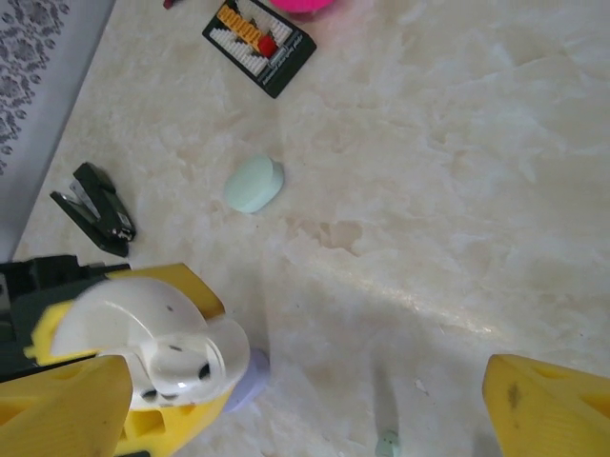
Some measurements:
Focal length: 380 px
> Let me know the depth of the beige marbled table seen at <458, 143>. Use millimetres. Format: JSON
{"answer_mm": 284}
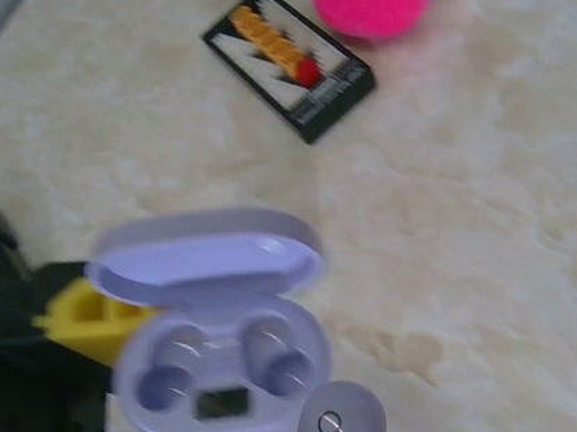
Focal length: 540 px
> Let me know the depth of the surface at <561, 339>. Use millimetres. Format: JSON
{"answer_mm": 277}
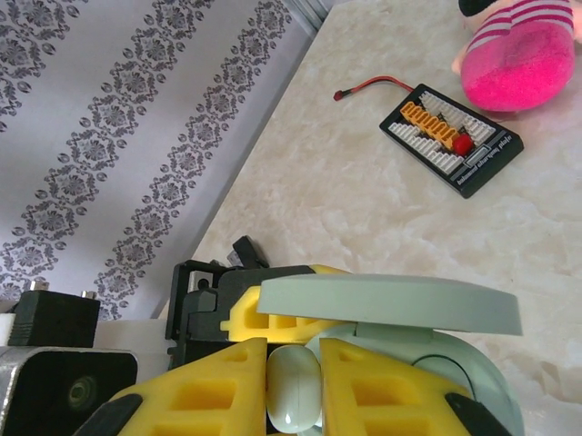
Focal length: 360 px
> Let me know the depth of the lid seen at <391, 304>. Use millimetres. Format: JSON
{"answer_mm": 67}
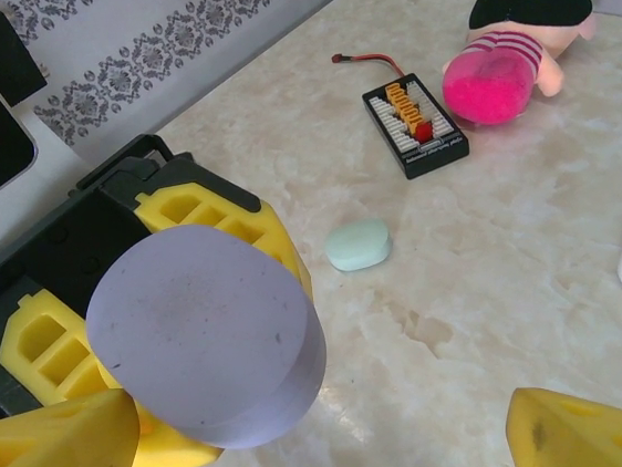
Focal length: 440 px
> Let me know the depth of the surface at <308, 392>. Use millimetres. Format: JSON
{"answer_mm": 89}
